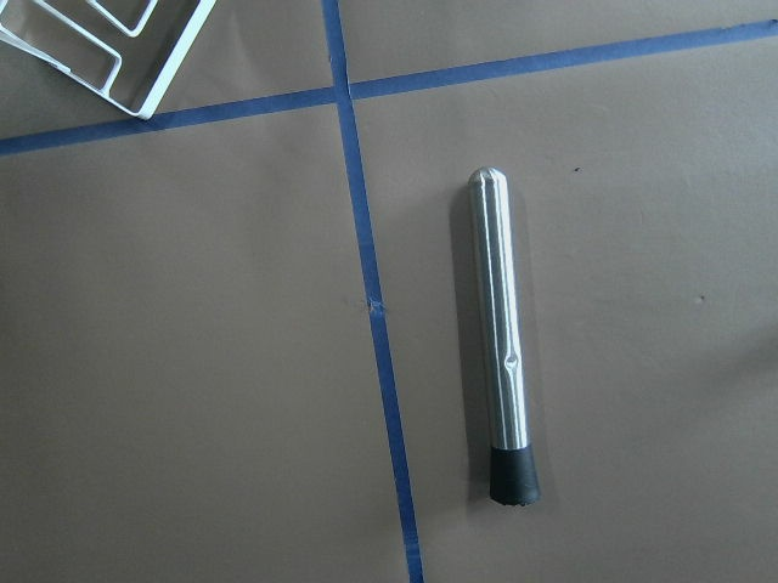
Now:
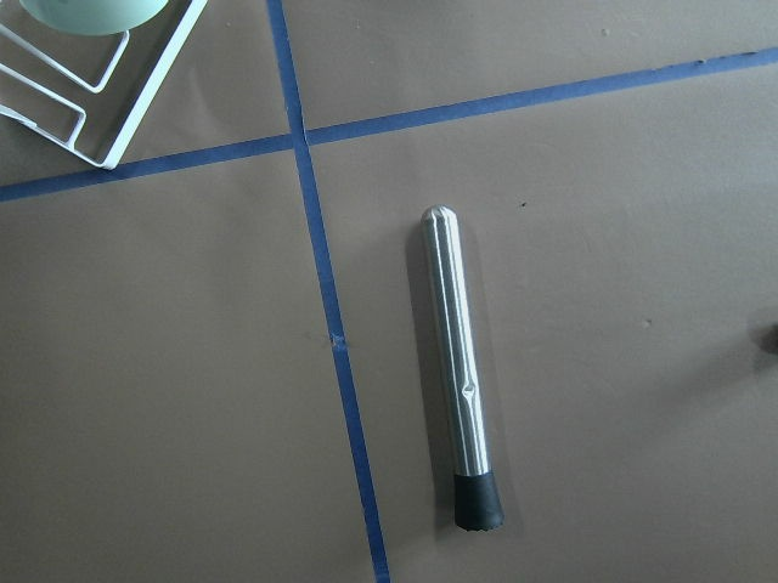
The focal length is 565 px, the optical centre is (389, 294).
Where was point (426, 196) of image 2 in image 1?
[474, 157]
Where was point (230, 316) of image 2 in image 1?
[265, 276]
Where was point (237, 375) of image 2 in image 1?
[271, 338]
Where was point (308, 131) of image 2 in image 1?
[352, 85]
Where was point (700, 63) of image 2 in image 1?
[774, 23]
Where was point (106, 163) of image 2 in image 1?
[141, 112]
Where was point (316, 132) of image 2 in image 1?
[361, 86]
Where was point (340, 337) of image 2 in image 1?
[378, 302]
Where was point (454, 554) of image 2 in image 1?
[486, 528]
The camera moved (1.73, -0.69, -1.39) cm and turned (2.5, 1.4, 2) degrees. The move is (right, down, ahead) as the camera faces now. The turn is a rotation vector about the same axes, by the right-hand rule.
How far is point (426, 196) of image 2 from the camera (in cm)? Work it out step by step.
In image 1: (474, 157)
Lens distortion: small
Without the rotation = (474, 157) rotated by (-2.5, -1.4, -2) degrees = (455, 181)
Shift in x = 455 - 426 = 29 px
Pixels from centre = 455 - 389 = 66 px
Depth = (focal length · move right - pixels from centre · move ahead) / shift = (565 · 1.73 - 66 · (-1.39)) / 29 = (977.45 - (-91.74)) / 29 = 1069.19 / 29 = 36.9 cm
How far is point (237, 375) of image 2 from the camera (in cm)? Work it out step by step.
In image 1: (271, 338)
Lens distortion: small
Without the rotation = (271, 338) rotated by (-2.5, -1.4, -2) degrees = (258, 368)
Shift in x = 258 - 237 = 21 px
Pixels from centre = 258 - 389 = -131 px
Depth = (focal length · move right - pixels from centre · move ahead) / shift = (565 · 1.73 - (-131) · (-1.39)) / 21 = (977.45 - 182.09) / 21 = 795.36 / 21 = 37.9 cm
